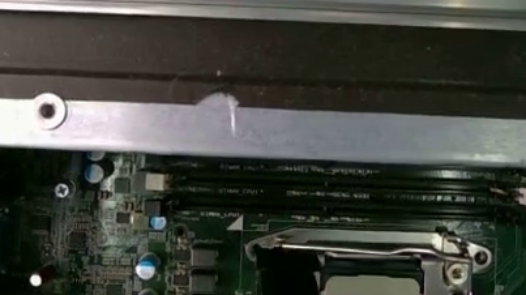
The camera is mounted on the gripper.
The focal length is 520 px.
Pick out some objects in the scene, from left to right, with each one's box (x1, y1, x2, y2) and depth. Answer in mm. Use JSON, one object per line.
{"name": "blue cylindrical capacitor", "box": [84, 159, 115, 185], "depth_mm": 209}
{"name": "blue cylindrical capacitor", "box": [134, 253, 161, 282], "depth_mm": 206}
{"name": "black RAM slot", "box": [147, 155, 518, 187], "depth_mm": 206}
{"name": "black RAM slot", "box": [168, 185, 504, 208], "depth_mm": 215}
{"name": "black RAM slot", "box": [170, 193, 519, 222], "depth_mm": 215}

